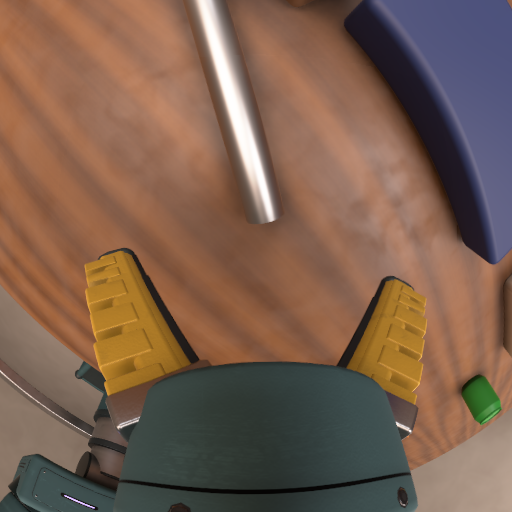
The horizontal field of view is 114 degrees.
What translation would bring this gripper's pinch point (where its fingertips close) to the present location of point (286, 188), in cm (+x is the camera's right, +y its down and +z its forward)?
(1.9, -6.2, 5.4)

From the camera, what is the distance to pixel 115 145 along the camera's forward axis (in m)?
0.153

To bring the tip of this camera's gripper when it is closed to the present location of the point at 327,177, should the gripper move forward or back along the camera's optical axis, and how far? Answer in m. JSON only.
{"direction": "forward", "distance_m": 0.051}

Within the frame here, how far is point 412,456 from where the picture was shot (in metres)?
0.546

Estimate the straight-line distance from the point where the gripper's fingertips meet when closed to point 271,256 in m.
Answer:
0.081

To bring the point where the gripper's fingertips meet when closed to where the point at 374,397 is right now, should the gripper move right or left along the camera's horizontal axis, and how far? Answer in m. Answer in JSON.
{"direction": "right", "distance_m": 0.022}

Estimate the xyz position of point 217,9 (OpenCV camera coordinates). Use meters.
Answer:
(-0.022, -0.139, 0.096)

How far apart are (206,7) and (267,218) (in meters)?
0.136

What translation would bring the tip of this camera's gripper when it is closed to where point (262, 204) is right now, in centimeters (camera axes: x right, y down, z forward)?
(0.2, -4.7, 3.4)

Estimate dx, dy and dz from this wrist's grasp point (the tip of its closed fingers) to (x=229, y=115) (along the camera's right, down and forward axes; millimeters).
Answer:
(-17, -94, 10)

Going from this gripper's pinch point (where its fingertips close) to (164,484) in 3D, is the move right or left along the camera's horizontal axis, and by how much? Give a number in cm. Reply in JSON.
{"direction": "left", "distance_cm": 1.6}

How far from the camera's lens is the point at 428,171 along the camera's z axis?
16.3cm

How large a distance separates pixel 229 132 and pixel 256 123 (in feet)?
0.053

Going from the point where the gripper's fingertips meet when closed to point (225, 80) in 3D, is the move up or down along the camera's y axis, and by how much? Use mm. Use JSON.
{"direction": "up", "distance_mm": 112}

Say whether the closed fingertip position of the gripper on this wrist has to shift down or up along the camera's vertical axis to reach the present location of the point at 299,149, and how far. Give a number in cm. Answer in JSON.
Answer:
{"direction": "up", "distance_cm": 8.7}

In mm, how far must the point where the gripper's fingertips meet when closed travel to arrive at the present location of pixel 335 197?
98

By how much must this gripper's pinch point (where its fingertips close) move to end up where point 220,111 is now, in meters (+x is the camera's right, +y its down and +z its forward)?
(-0.022, -0.097, 0.011)

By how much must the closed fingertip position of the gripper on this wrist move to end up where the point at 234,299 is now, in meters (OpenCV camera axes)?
(-0.020, 0.021, 0.097)

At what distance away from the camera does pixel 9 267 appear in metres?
0.197
